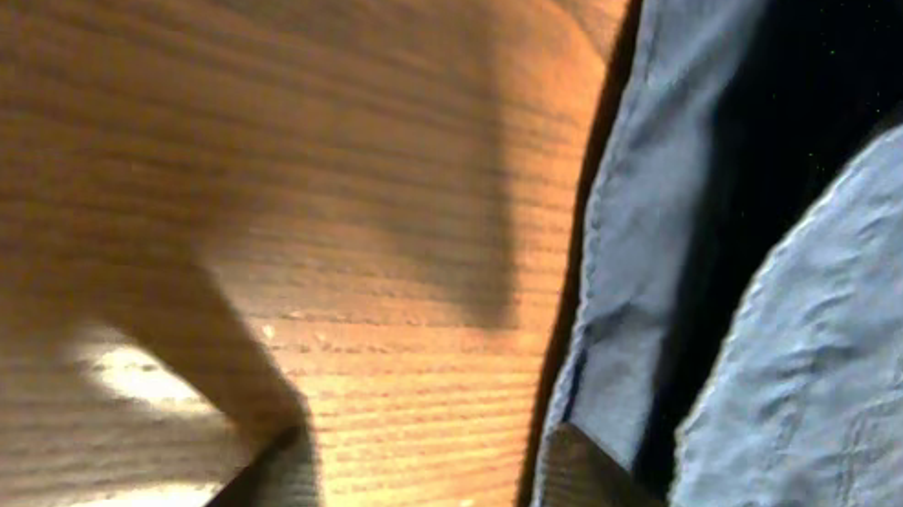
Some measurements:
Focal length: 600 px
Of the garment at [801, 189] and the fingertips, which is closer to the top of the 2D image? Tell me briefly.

The garment at [801, 189] is closer to the top edge than the fingertips.

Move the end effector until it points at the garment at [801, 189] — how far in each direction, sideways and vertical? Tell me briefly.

0.083 m right and 0.025 m up, then it's aligned.

